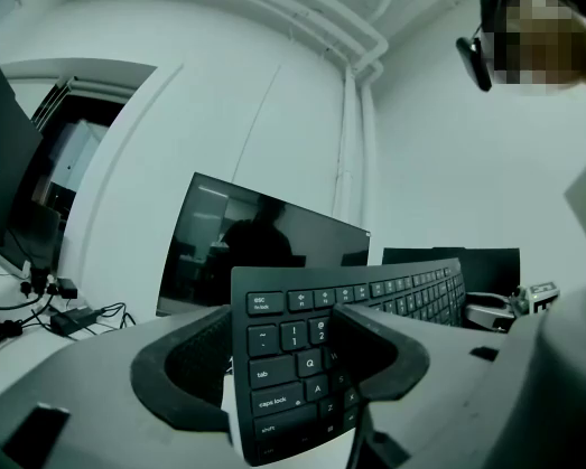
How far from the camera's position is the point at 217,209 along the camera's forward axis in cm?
38.7

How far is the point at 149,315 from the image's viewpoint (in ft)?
1.41

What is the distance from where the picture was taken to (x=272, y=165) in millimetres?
721

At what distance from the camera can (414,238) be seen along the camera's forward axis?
86.0 centimetres

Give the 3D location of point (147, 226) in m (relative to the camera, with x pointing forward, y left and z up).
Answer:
(0.463, 0.496, 0.022)

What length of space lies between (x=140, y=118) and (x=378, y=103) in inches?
72.29

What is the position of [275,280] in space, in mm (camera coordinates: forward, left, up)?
(98, 10, -27)

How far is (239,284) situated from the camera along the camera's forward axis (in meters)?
0.09

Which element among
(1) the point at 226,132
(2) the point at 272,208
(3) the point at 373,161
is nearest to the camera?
(2) the point at 272,208

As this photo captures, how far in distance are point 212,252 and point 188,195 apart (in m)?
0.15

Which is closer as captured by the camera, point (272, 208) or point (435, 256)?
point (272, 208)

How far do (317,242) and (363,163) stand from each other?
2.593 ft

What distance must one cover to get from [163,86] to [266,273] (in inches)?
37.70

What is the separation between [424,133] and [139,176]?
159.4 cm

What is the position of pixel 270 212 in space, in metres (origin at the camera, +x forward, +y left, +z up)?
(0.447, 0.060, 0.060)

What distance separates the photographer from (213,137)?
59.5 cm

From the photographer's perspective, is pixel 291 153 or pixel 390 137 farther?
pixel 390 137

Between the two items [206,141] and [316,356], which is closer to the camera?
[316,356]

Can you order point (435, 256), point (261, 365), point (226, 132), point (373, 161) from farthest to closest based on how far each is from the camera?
point (373, 161) > point (226, 132) > point (435, 256) > point (261, 365)

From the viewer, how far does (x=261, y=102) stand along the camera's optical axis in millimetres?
715

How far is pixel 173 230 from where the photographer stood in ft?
1.66

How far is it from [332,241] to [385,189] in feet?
2.69

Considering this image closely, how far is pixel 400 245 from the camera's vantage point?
91.5cm
